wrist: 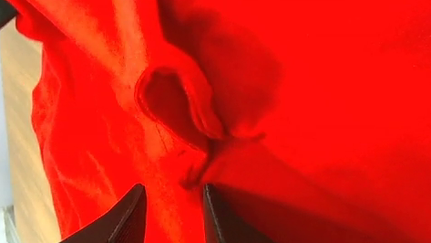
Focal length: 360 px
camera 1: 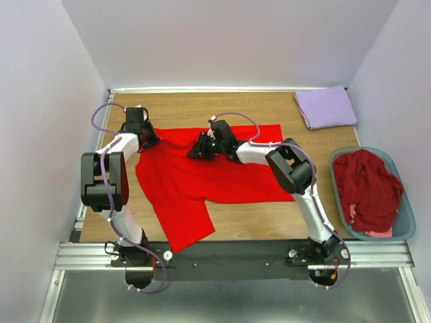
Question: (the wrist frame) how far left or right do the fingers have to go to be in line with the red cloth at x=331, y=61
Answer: Right by 4.4 cm

